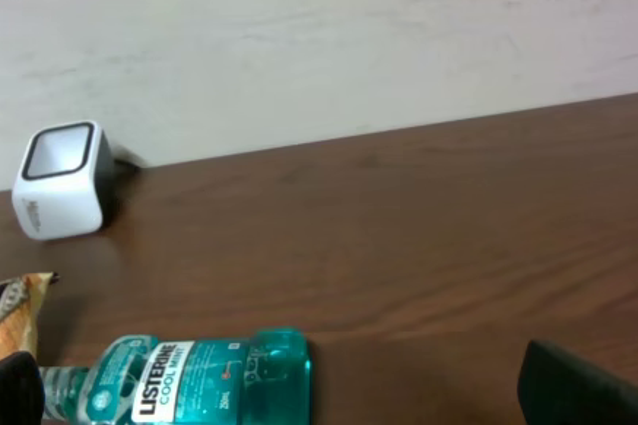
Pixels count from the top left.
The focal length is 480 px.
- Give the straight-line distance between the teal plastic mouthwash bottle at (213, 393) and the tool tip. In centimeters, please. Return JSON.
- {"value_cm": 16.9}
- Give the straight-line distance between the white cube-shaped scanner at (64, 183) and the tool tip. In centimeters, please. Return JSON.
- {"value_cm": 43.2}
